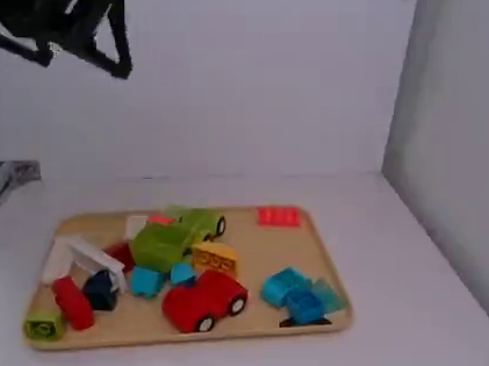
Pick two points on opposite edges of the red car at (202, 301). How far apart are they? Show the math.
Real size ~ 9.1 cm
Opposite edges: (171, 320), (237, 282)
Size in pixels = sqrt((237 - 171)**2 + (320 - 282)**2) = 76 px
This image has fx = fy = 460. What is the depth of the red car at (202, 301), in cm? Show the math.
Depth = focal length * real size / size in pixels = 460 * 9.1 / 76 = 55.1 cm
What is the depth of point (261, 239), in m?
0.67
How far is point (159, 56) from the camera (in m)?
0.71
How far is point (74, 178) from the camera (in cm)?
81.9
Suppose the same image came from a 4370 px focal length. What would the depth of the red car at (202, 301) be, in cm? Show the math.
Depth = focal length * real size / size in pixels = 4370 * 9.1 / 76 = 523.2 cm
